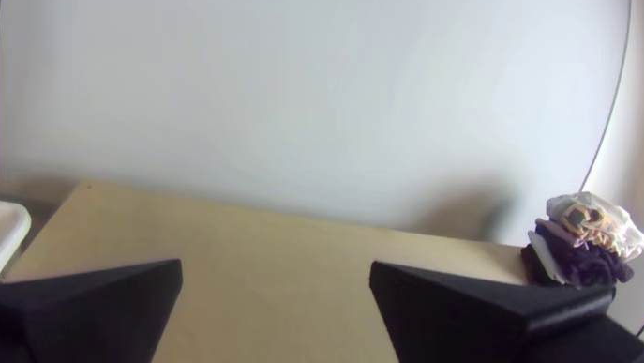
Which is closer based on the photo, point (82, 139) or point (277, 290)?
point (277, 290)

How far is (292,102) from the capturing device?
0.62 m

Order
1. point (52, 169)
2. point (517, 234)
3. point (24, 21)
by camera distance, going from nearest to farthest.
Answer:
point (24, 21), point (52, 169), point (517, 234)

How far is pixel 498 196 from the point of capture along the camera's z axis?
86.3 cm

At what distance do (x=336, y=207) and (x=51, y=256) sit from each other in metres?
0.59

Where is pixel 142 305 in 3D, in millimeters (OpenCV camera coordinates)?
(-47, 34, 73)

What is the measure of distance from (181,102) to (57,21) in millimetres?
336

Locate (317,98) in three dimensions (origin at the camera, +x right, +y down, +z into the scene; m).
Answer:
(-0.007, -0.165, 0.628)

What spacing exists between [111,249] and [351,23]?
570 mm

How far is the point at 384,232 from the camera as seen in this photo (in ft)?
2.15

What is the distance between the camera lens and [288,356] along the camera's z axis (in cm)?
32.4

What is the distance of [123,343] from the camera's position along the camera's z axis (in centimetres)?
6.1

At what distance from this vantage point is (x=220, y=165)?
0.65 m

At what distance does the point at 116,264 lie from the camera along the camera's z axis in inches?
13.81

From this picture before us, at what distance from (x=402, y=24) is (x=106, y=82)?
606 millimetres

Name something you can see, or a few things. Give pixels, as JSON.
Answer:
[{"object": "white shirt", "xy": [611, 226]}]

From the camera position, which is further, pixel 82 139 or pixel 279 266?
pixel 82 139

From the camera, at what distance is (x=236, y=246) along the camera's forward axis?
1.556 feet
